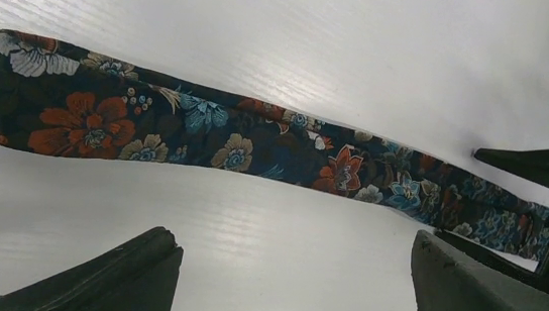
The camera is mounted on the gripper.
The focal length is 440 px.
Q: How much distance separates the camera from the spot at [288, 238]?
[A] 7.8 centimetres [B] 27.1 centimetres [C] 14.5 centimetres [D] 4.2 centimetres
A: B
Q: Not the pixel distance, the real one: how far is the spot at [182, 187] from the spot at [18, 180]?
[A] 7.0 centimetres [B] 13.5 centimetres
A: A
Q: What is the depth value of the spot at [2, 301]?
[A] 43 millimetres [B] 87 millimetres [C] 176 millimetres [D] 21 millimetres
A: B
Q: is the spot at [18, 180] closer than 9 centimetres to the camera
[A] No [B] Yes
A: A
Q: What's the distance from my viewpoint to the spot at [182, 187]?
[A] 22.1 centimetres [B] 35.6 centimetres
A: A
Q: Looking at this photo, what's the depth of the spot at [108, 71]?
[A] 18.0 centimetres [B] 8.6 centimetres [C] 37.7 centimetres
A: A
